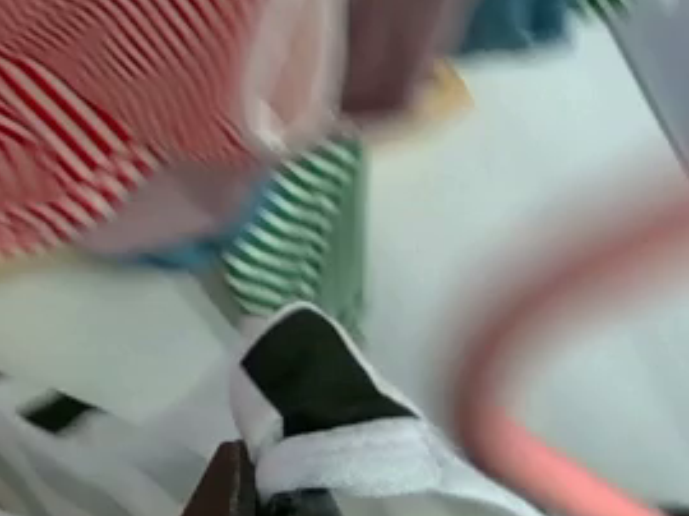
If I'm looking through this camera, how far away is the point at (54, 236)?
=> 42.9 cm
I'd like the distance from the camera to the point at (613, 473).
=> 63.7 cm
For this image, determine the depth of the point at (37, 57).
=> 39.7 cm
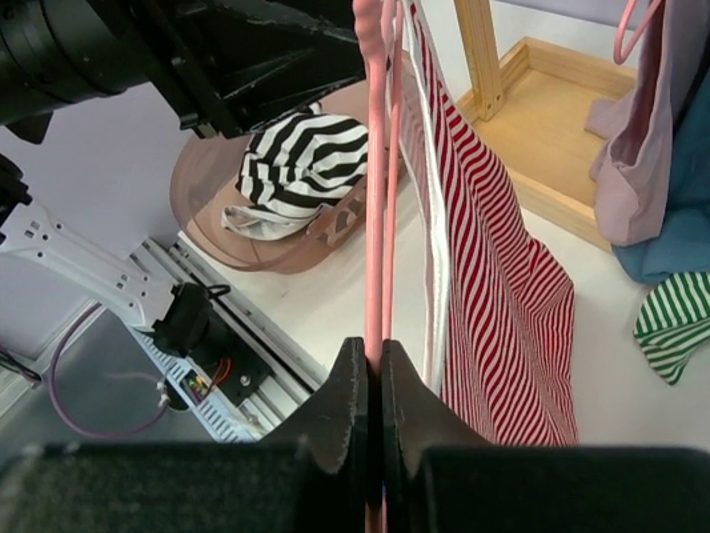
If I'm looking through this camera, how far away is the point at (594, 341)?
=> 57.9 cm
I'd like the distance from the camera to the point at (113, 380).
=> 82.3 cm
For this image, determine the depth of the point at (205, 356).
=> 72.7 cm
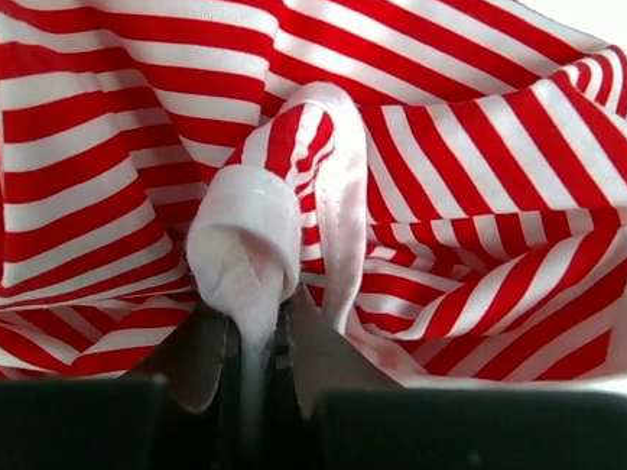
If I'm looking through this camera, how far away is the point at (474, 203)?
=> 14.3 cm
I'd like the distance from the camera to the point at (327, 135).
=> 12.6 cm
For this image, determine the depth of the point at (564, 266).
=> 14.3 cm
